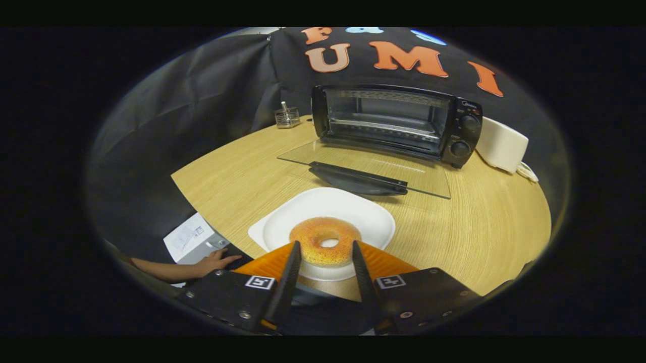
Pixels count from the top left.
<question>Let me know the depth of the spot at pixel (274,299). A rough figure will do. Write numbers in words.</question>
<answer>six centimetres</answer>
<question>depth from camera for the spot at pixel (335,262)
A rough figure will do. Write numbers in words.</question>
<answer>thirteen centimetres</answer>
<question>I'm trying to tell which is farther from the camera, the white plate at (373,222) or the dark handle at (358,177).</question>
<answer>the dark handle</answer>
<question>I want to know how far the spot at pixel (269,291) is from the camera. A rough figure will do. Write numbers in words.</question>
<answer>six centimetres</answer>
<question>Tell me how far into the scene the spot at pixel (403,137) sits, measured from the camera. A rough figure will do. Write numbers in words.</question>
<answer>thirty-two centimetres</answer>
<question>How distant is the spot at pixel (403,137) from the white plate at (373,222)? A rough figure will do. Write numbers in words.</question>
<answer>twenty-four centimetres</answer>
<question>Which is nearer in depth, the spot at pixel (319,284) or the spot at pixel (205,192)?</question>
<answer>the spot at pixel (319,284)</answer>
